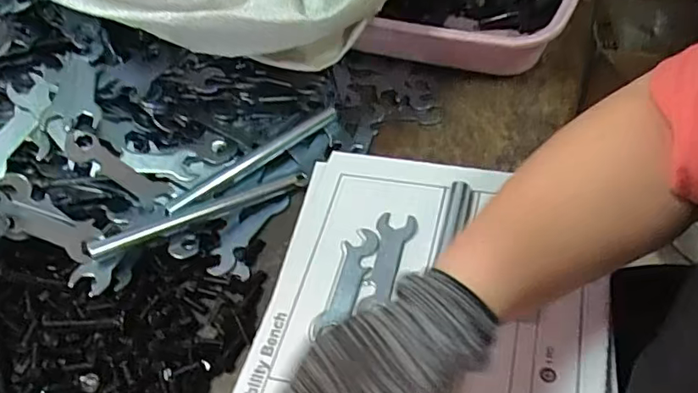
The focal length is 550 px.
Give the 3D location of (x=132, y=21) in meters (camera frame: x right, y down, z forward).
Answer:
(-0.157, -0.127, 0.398)

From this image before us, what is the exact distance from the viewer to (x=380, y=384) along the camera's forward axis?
0.235 meters

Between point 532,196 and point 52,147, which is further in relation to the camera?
point 52,147

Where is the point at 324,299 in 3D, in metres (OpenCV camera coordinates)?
(-0.017, 0.075, 0.399)

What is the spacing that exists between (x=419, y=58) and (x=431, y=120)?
2.84 inches

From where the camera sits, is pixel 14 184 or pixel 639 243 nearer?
pixel 639 243

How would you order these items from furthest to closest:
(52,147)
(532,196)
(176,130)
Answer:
(176,130) > (52,147) > (532,196)

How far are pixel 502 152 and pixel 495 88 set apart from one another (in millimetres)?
83

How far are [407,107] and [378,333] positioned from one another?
1.067 ft

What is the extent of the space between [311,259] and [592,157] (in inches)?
8.63

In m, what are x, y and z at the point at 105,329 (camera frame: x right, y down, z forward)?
(-0.176, 0.096, 0.398)

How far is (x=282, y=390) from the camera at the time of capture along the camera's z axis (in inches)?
14.10

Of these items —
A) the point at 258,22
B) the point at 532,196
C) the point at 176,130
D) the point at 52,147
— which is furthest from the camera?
the point at 176,130

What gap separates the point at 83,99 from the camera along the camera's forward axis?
44.5 centimetres

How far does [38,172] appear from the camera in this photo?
450 mm

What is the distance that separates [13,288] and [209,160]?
7.21 inches

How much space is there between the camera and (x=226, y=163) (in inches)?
20.44

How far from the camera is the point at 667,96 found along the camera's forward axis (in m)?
0.296

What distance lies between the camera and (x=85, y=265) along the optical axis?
42.6 cm

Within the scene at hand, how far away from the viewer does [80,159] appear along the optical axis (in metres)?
0.446

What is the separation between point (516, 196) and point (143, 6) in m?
0.297

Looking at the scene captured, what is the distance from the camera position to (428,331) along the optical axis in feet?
0.814

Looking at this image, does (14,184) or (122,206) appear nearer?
(14,184)
